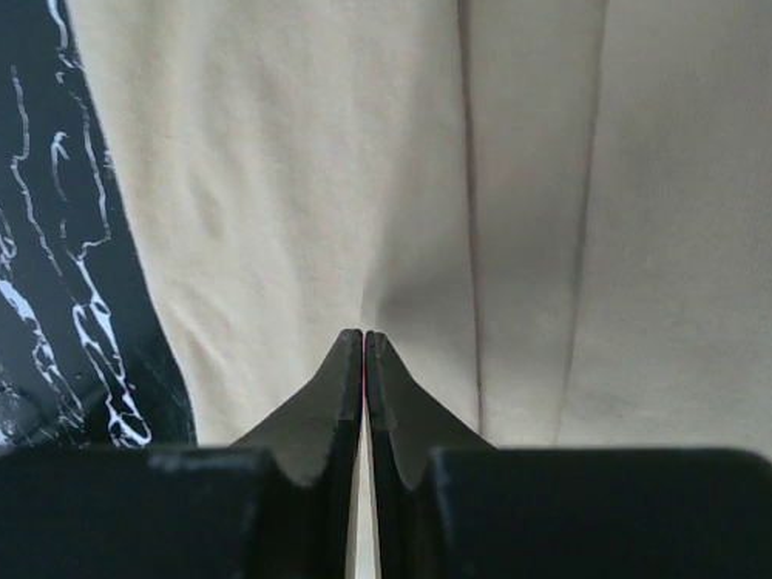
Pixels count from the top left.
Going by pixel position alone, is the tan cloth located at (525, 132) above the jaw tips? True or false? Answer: true
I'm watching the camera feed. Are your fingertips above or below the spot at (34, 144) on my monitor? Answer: below
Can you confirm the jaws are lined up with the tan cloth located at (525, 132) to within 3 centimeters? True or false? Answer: false
